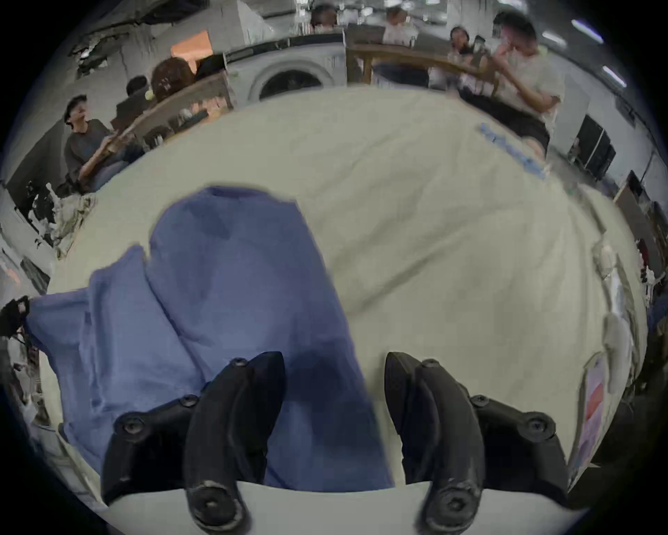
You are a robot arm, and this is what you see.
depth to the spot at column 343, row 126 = 25.0 cm.
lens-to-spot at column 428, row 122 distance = 25.9 cm.
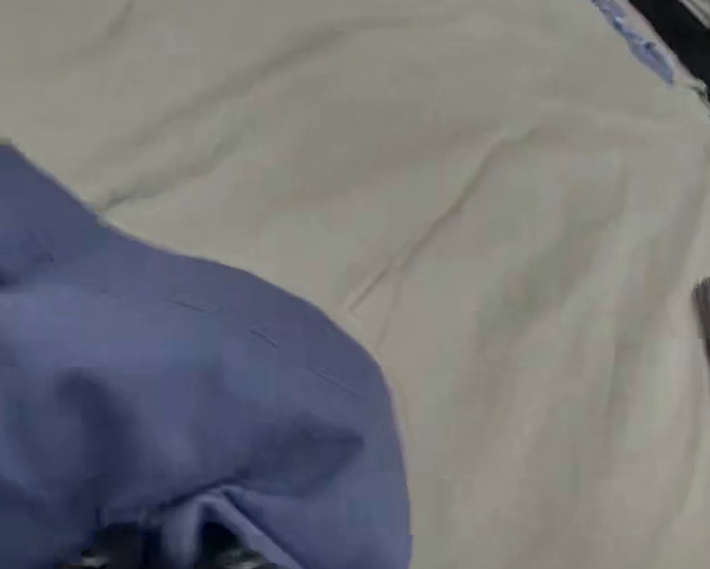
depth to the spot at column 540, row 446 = 18.1 cm.
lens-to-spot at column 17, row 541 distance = 8.8 cm.
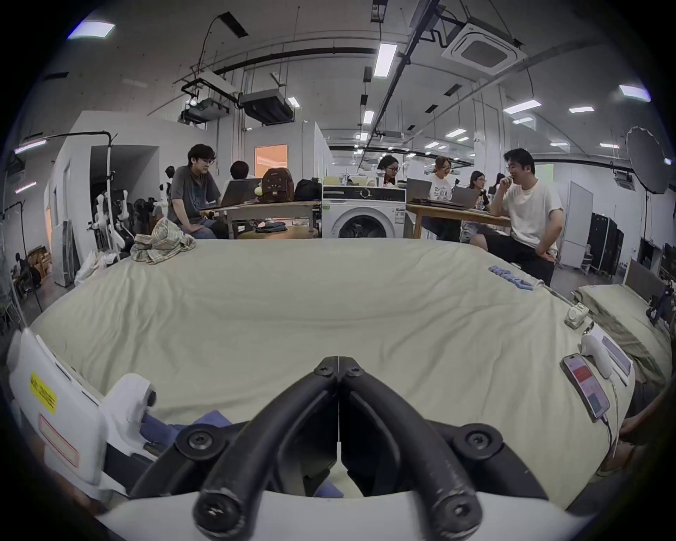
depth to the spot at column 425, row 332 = 32.0 cm.
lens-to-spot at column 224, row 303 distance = 39.4 cm.
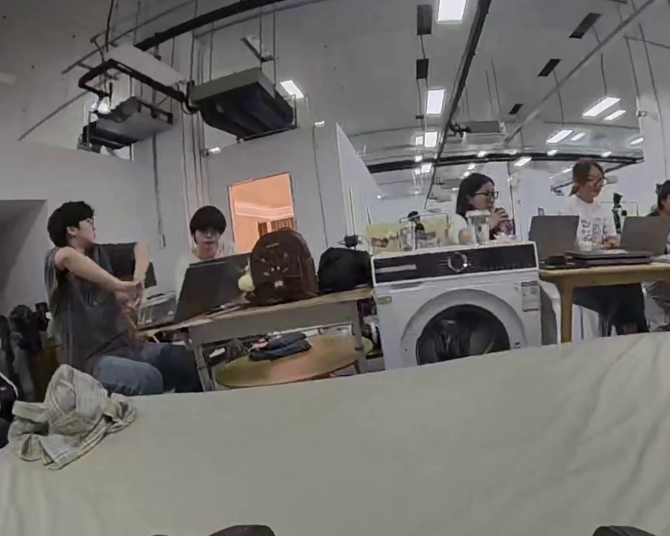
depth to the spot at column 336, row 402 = 75.6 cm.
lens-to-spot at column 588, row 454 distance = 36.5 cm.
